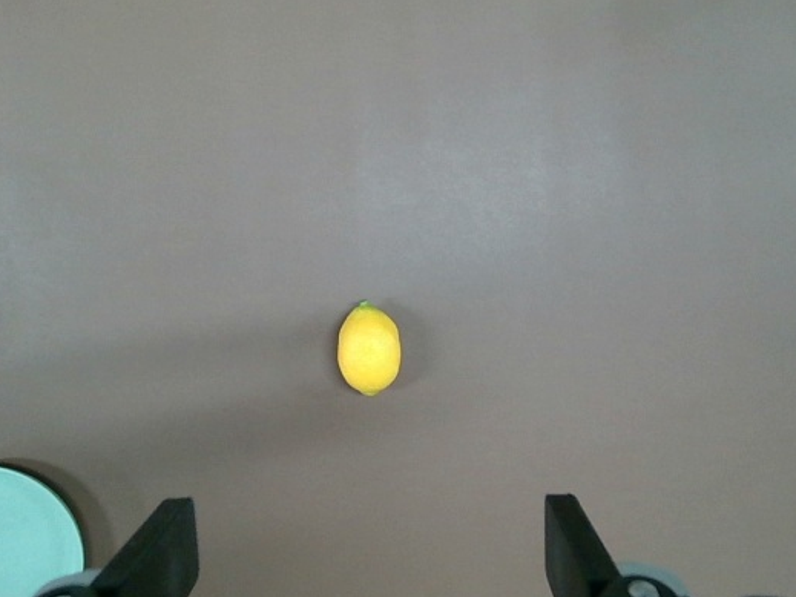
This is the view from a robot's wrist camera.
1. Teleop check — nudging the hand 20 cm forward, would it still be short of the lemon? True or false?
True.
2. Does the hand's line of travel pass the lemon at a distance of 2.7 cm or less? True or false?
False.
